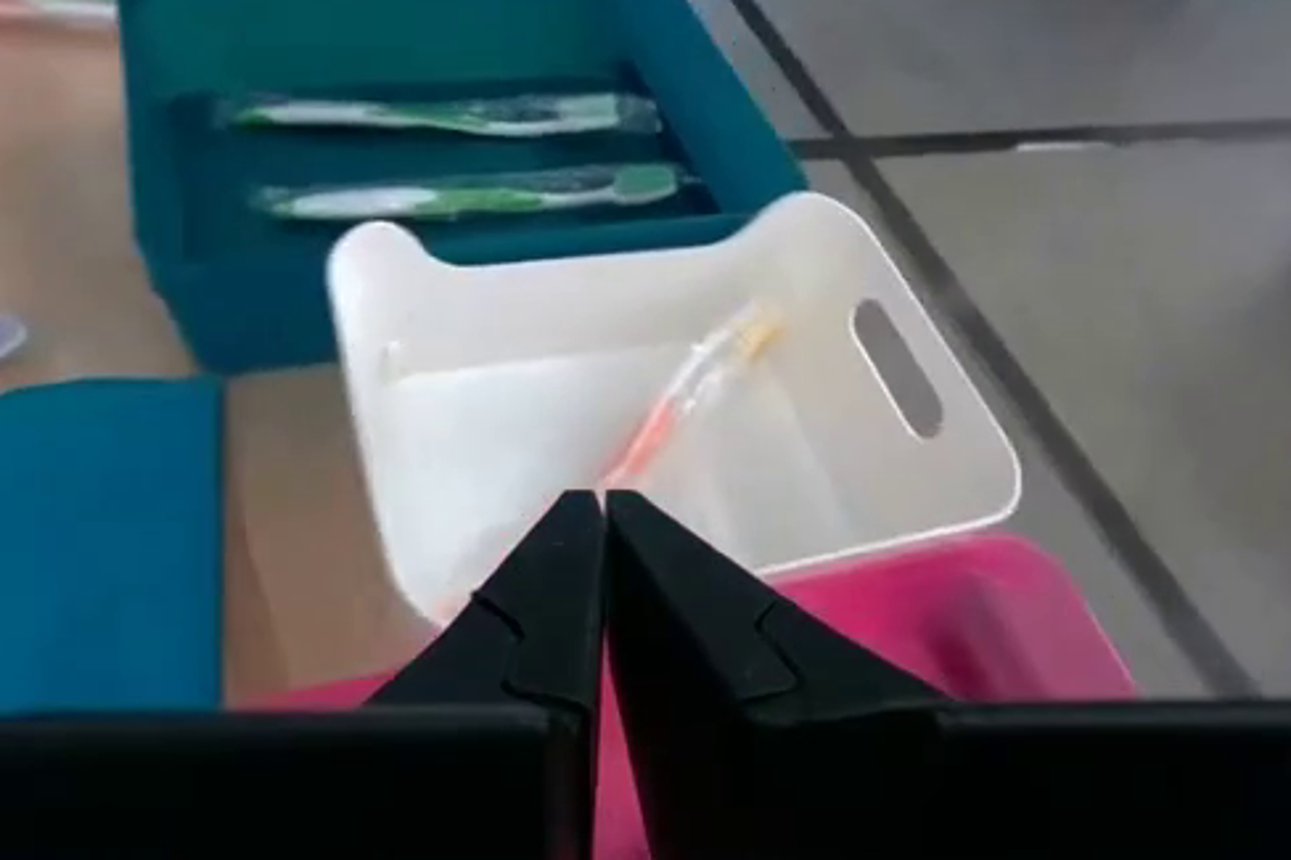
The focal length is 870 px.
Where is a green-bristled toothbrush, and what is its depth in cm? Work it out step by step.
Pixel: (503, 194)
Edge pixels: (263, 210), (688, 181)
Span in the image = √((688 - 263)² + (210 - 181)²) = 426 px
Real span ≈ 19.7 cm
Distance = focal length × real span / span in the image = 870 × 19.7 / 426 = 40.2 cm
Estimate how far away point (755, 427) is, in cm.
34.5
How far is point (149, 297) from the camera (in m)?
0.339
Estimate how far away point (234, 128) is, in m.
0.397
